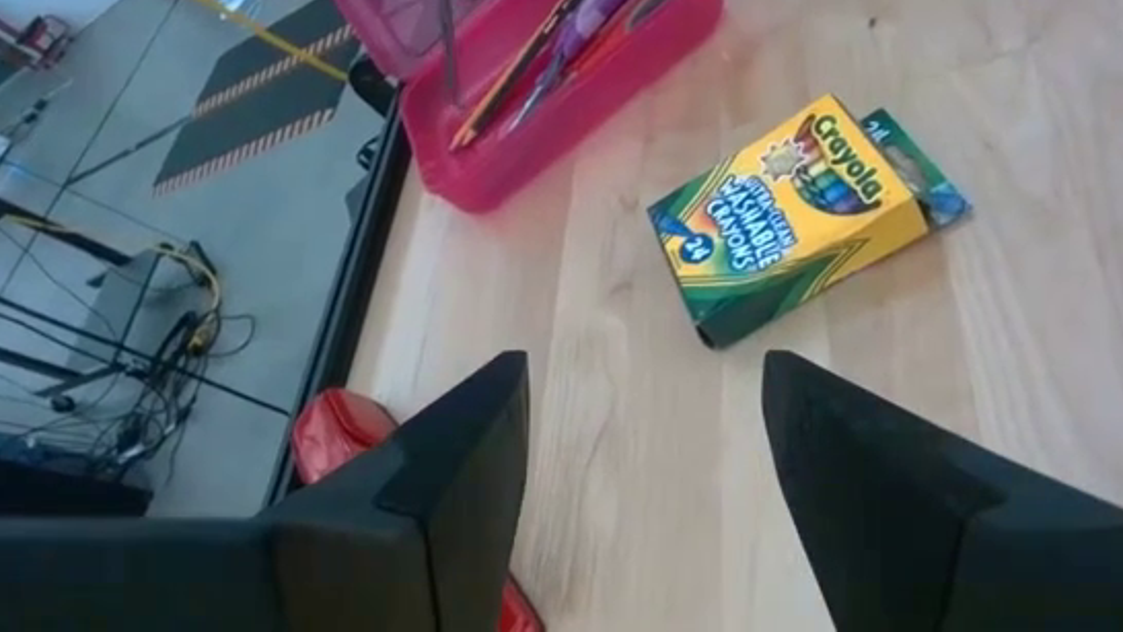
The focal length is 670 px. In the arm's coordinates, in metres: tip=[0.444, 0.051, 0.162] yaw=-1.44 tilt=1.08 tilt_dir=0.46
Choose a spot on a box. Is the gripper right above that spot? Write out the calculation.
Box: at (541, 44)
Spot straight below the gripper: (869, 572)
Offset right in the image ≈ -0.125 m
Offset up in the image ≈ 0.340 m
Image right, in the arm's axes = (cos(yaw), sin(yaw)) = (cos(-1.44), sin(-1.44)) = (0.130, -0.991)
Image up, in the arm's axes = (-sin(yaw), cos(yaw)) = (0.991, 0.130)
Move = offset right × image right + offset up × image up = -0.125 × (0.130, -0.991) + 0.340 × (0.991, 0.130) = (0.321, 0.168) m
Goal = tip + move = (0.444, 0.051) + (0.321, 0.168) = (0.765, 0.219) m
Distance to move = √(0.321² + 0.168²) = 0.362 m
Lined up (within 0.02 m)? 0.362 ≥ 0.02, so no
